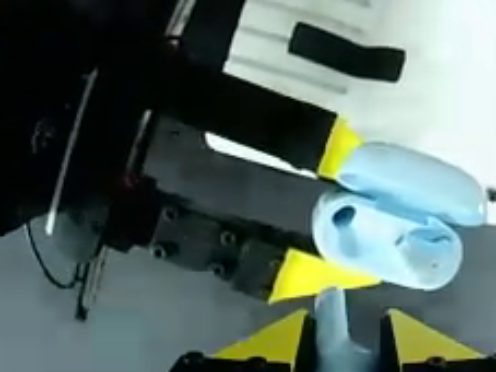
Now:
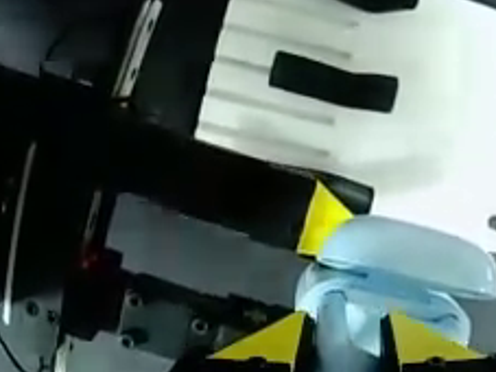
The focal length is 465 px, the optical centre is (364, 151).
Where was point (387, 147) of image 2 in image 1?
[393, 114]
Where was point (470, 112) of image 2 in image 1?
[470, 89]
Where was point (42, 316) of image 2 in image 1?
[86, 225]
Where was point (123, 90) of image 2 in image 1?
[175, 30]
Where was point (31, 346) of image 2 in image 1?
[70, 255]
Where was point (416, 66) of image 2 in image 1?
[422, 44]
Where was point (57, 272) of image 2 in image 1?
[101, 190]
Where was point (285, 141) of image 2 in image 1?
hidden
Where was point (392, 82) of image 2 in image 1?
[399, 55]
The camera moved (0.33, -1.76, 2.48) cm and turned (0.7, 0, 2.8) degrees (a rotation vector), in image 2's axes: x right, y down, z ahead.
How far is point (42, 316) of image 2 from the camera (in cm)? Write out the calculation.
Same point in image 1: (86, 225)
Lens distortion: too large to triangulate
Estimated depth: about 10.2 cm
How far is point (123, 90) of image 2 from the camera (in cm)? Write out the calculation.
Same point in image 1: (175, 30)
Lens distortion: too large to triangulate
Estimated depth: about 11.7 cm
